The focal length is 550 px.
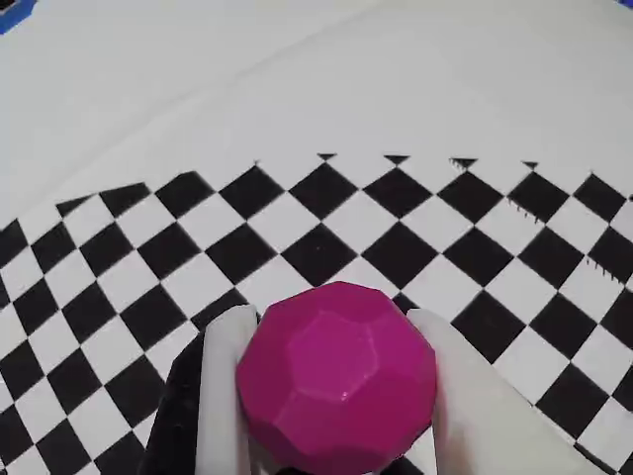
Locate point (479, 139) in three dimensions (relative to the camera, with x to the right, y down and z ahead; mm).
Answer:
(52, -40, 221)

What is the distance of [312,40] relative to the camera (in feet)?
0.869

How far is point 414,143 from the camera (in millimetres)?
220

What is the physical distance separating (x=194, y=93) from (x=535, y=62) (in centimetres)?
17.3

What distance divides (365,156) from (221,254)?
0.069m

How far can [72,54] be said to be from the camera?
0.272 meters

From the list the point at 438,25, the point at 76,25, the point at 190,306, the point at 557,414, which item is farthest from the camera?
the point at 76,25

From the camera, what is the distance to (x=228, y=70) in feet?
0.824

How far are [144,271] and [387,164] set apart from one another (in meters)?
0.102

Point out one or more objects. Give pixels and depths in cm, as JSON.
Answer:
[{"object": "faceted magenta-pink ball", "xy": [336, 376], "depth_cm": 8.0}]

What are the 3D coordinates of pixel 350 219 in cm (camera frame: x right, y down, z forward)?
(-0.2, -0.5, 19.8)

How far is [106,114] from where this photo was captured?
237 mm

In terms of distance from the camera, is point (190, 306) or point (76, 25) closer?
point (190, 306)

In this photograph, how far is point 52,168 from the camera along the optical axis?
217 mm

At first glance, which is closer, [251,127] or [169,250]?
[169,250]

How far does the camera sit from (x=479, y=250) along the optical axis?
189mm

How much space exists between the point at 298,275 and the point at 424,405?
104mm

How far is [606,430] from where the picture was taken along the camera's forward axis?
147mm
